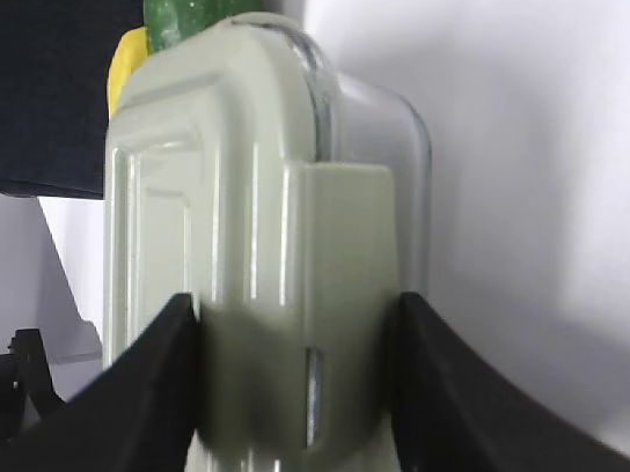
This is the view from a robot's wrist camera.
Point (317, 314) has a depth from the camera of 9.5cm.
The distance between the lens and point (438, 426) is 8.6cm.
Point (197, 104) and point (313, 413) sit about 6.0cm from each other.
Between point (96, 290) and point (313, 413), the one more in the foreground is point (313, 413).
Going straight from point (95, 178) to point (96, 290) covers 10.3cm.
The camera is separated from point (197, 104) by 10.7cm.
Measured from the camera, point (95, 178) sits behind point (266, 91) by 24.2cm.
From point (438, 426) to point (317, 314) it is 2.5cm.
